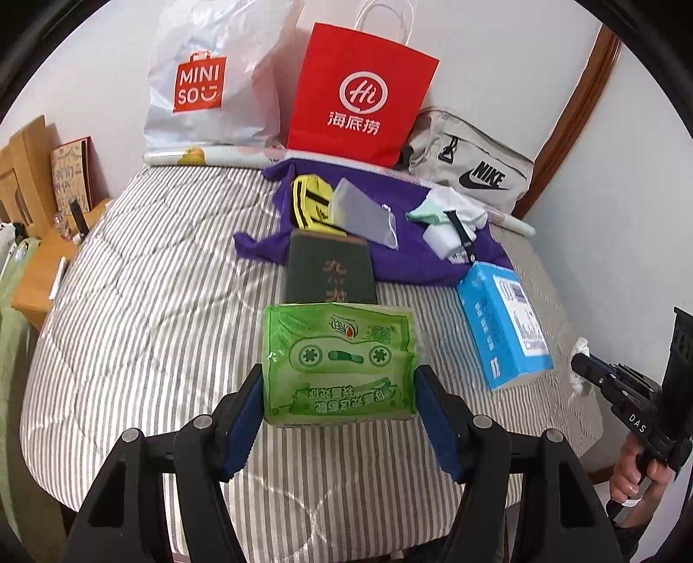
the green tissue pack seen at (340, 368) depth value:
107mm
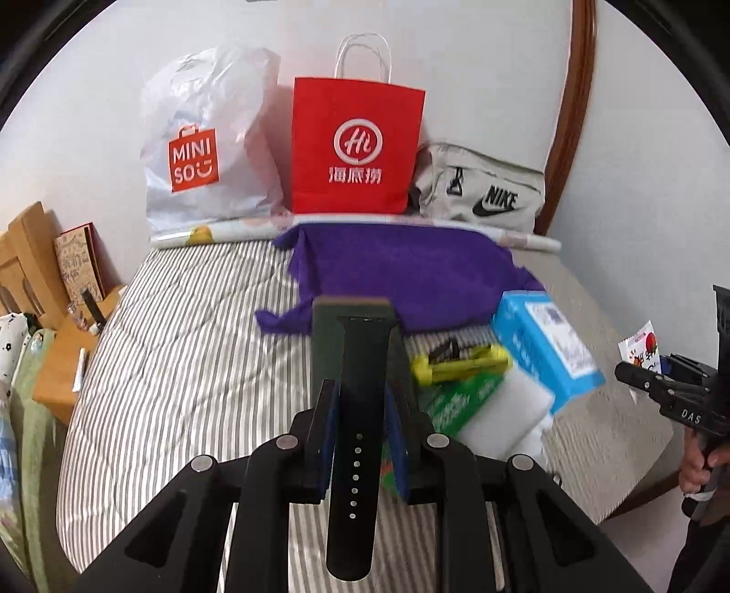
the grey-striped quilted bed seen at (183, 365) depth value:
255mm
